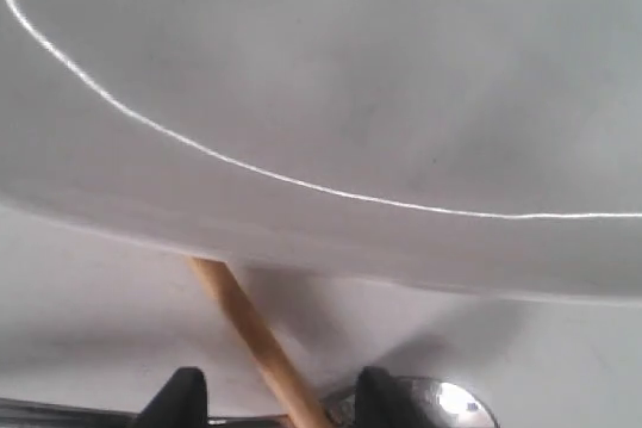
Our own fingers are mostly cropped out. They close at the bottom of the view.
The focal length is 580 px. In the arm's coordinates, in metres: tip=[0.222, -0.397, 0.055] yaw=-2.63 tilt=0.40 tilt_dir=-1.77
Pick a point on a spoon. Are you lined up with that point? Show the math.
Spoon: pixel (454, 419)
Going straight down, the gripper lands at: (259, 385)
Offset right in the picture ≈ 0.053 m
Offset up in the picture ≈ -0.014 m
Picture right, in the arm's axes = (cos(yaw), sin(yaw)) = (cos(-2.63), sin(-2.63)) = (-0.872, -0.490)
Picture up, in the arm's axes = (-sin(yaw), cos(yaw)) = (0.490, -0.872)
Move = offset right × picture right + offset up × picture up = 0.053 × (-0.872, -0.490) + (-0.014) × (0.490, -0.872) = (-0.053, -0.014) m
Goal = tip + move = (0.222, -0.397) + (-0.053, -0.014) = (0.169, -0.411) m
Length of the move = √((-0.053)² + (-0.014)²) = 0.055 m
Lined up (within 0.02 m)? 0.055 ≥ 0.02, so no
